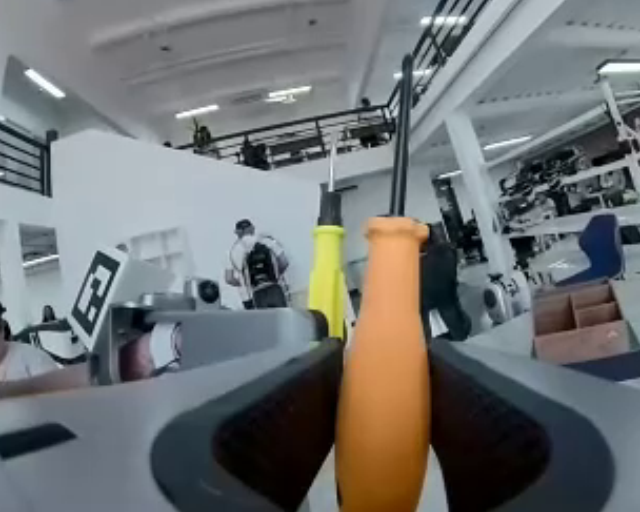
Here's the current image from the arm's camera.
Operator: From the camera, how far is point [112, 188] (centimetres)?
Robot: Roughly 408.4 centimetres.
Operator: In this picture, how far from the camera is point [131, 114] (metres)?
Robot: Roughly 6.951 metres.
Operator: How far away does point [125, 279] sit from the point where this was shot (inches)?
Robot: Roughly 8.3 inches.
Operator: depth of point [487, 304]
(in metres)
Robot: Roughly 2.835 metres.
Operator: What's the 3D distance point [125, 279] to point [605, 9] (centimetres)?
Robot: Roughly 394.0 centimetres.
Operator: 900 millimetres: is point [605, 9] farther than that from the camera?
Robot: Yes.
